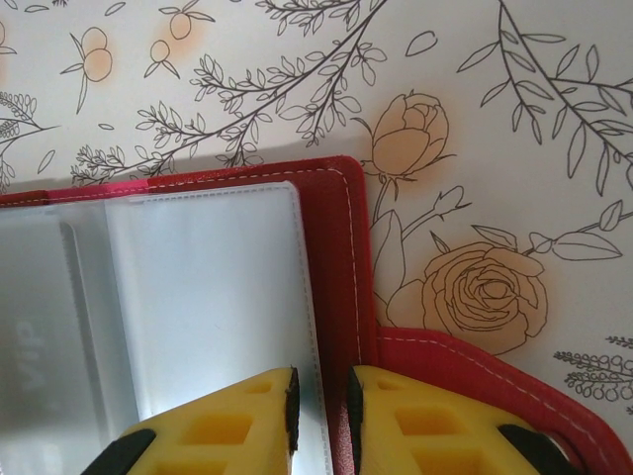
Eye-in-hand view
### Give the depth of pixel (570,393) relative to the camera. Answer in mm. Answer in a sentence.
Pixel (570,393) has a depth from the camera of 82mm.

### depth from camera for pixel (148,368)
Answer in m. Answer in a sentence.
In this image, the depth of pixel (148,368) is roughly 0.110m.

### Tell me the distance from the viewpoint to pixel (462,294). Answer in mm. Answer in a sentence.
Relative to the camera, pixel (462,294) sits at a depth of 87mm.

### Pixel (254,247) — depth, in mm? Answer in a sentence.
Along the camera's viewing axis, pixel (254,247) is 95mm out.

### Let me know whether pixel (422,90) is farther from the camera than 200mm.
no

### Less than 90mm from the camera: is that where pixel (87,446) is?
no

